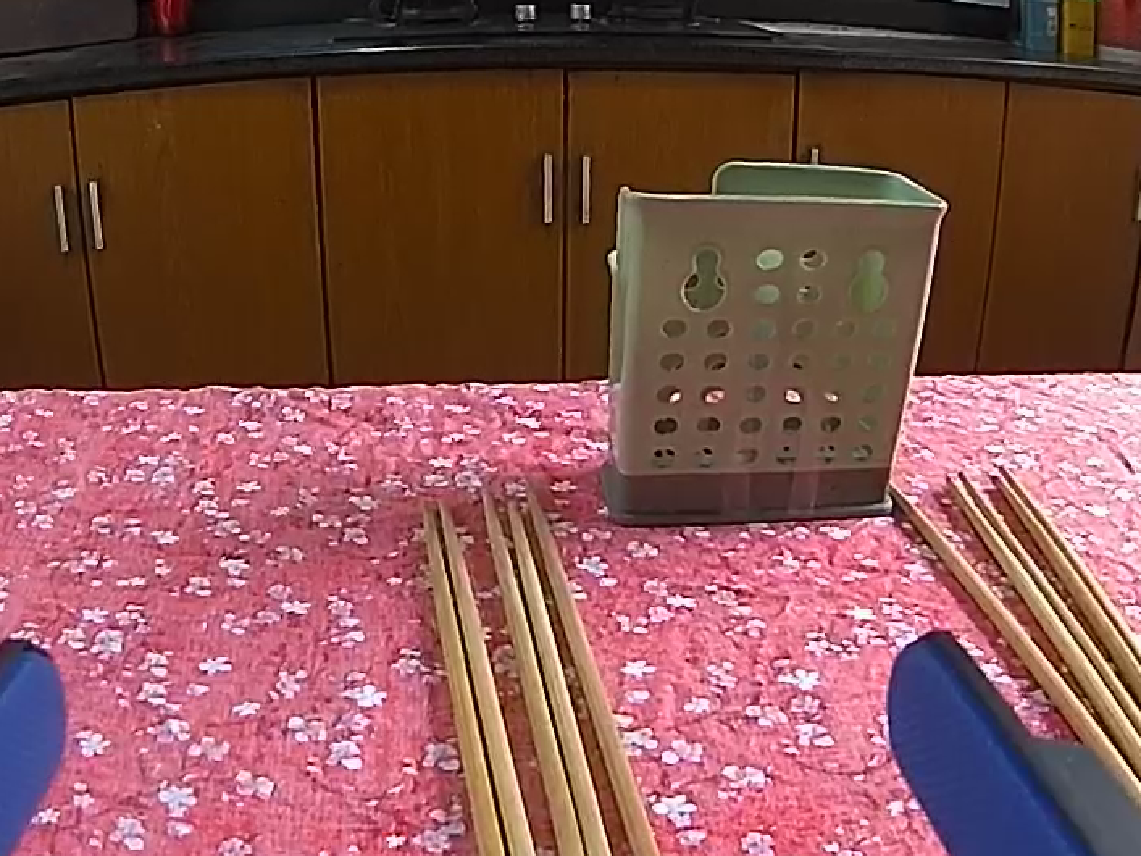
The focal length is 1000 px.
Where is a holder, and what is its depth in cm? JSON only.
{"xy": [769, 344], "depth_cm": 38.0}
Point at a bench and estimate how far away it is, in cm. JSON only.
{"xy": [162, 616], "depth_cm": 34.8}
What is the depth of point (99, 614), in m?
0.35
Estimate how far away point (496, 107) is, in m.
1.44
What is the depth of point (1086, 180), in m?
1.55
